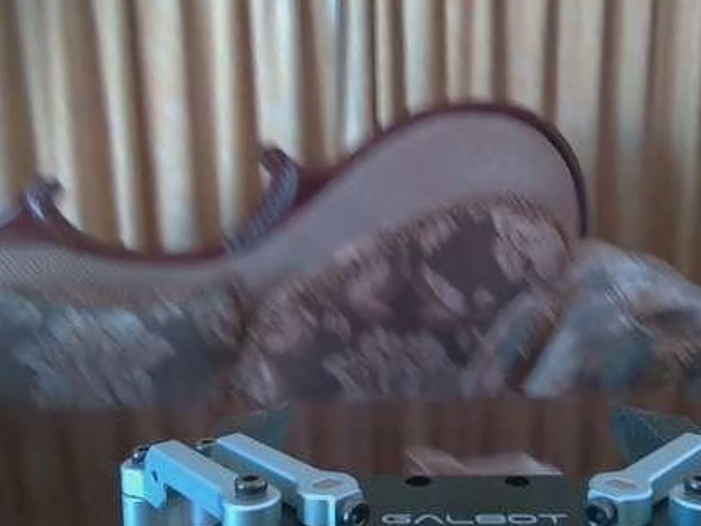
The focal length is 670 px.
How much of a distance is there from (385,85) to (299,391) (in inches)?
45.59

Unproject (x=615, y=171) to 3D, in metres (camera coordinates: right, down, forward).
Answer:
(0.916, -0.318, 2.235)

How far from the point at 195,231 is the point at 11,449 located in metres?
1.810

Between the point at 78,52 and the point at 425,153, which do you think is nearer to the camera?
the point at 425,153

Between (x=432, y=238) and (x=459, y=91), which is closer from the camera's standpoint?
(x=432, y=238)

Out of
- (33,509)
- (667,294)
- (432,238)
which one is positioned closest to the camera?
(33,509)

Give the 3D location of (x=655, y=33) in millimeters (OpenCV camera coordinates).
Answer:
(1020, -770, 2149)

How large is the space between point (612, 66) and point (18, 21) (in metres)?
1.899

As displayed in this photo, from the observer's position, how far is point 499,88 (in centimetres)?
220.4

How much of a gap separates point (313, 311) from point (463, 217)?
0.385m

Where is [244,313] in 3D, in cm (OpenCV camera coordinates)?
(-23.8, 11.6, 157.6)

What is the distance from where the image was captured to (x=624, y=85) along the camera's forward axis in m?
2.180

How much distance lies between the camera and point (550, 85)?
2.200 metres

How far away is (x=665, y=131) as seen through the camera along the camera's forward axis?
7.234 ft

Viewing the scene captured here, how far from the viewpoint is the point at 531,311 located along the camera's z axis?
124.2 centimetres

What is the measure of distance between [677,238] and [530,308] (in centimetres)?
127.1

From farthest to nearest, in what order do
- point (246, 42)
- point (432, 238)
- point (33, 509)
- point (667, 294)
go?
point (246, 42) > point (432, 238) > point (667, 294) > point (33, 509)

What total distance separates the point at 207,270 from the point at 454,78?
107.7 cm

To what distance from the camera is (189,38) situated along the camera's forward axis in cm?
216.1

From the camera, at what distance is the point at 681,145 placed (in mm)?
2198

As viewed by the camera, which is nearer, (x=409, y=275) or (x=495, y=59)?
(x=409, y=275)

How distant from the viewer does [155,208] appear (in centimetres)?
228.3

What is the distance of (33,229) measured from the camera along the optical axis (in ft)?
5.762
